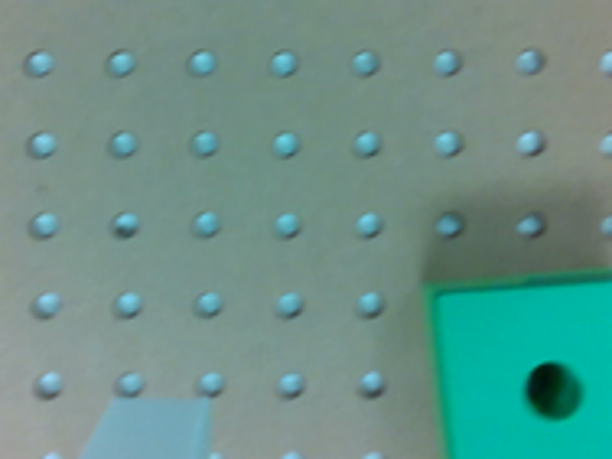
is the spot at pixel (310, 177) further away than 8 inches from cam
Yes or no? Yes.
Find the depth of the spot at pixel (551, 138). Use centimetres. Depth: 39.6 centimetres.
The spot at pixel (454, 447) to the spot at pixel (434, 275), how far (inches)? I get 2.7 inches.
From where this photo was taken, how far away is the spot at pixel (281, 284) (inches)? Looks like 15.5 inches.
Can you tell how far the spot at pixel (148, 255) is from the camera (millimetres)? Maybe 391 millimetres.
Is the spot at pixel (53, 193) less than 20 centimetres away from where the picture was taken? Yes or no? No.
